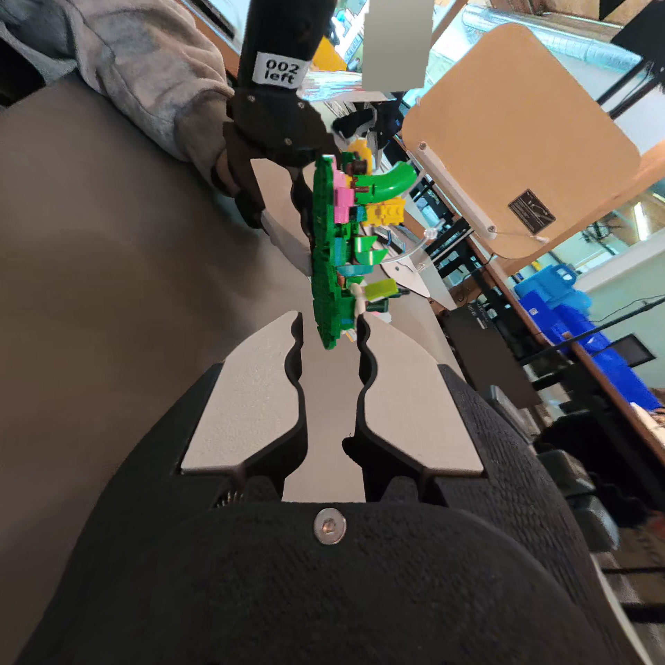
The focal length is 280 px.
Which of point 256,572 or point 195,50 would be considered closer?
point 256,572

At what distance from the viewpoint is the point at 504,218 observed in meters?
0.487

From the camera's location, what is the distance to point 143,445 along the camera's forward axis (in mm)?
68

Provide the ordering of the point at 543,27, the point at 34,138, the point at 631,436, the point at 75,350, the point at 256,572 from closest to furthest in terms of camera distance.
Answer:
the point at 256,572 → the point at 75,350 → the point at 34,138 → the point at 631,436 → the point at 543,27

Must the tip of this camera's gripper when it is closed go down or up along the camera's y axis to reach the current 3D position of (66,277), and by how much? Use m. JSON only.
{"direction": "up", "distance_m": 0.022}

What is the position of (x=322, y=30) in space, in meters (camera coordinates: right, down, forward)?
(-0.006, -0.191, 0.177)

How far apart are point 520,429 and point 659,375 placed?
3665mm

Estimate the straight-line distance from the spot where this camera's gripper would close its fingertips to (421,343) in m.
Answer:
0.330

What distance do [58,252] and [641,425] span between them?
1760mm

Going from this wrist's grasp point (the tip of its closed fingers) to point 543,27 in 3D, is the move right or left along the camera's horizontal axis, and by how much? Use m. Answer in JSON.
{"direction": "right", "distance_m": 2.739}

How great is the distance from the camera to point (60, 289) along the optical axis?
0.149 m

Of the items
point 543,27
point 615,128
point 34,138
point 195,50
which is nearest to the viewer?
point 34,138

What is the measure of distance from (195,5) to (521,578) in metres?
0.749

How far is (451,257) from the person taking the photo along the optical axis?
284.0 cm

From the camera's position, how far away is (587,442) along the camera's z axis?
140.8cm

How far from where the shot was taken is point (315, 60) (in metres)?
1.306

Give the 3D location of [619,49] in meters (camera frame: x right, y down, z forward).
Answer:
(2.906, -2.860, 2.822)

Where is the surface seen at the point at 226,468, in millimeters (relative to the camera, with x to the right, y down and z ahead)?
(-24, 31, 63)

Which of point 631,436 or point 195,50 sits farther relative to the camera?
point 631,436

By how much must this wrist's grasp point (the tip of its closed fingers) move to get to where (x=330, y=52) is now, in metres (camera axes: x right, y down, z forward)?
(-0.007, -1.298, 1.155)

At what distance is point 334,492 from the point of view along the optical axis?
7.54 inches

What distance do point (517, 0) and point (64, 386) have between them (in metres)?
7.425

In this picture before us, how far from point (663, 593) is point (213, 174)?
434.4 centimetres

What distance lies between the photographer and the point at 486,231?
0.481 metres

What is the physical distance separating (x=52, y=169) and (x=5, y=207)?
0.050m

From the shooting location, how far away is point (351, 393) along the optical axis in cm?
26.1

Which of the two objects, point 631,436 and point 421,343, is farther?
point 631,436
